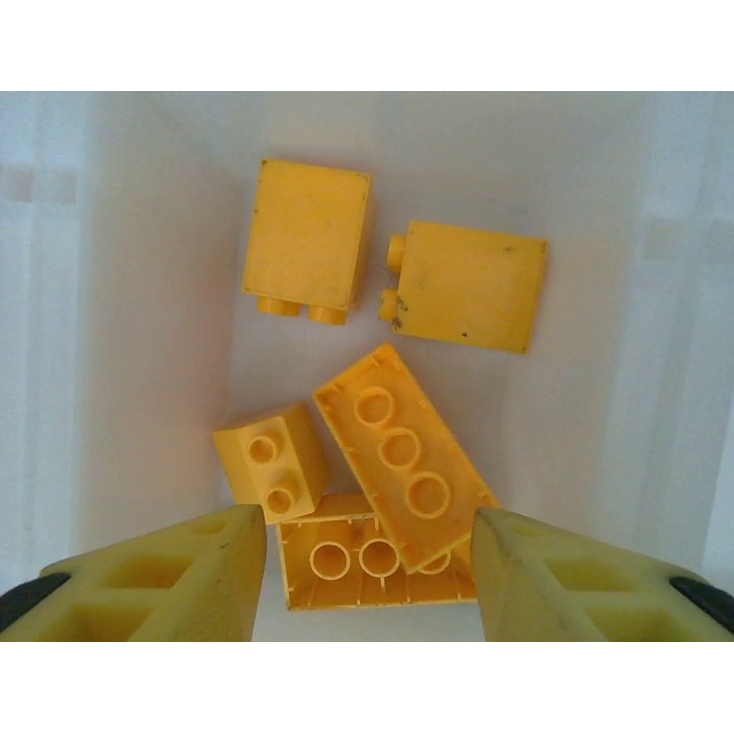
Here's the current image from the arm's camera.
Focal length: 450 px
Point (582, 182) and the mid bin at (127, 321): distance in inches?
4.2
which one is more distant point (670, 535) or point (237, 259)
point (237, 259)
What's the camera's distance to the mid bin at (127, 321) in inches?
4.1
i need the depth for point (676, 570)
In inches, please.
2.6
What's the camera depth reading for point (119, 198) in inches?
3.8
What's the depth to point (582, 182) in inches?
3.9
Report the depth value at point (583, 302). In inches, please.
3.8
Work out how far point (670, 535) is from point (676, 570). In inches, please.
0.7
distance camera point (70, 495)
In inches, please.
3.7
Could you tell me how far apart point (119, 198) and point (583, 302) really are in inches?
4.1
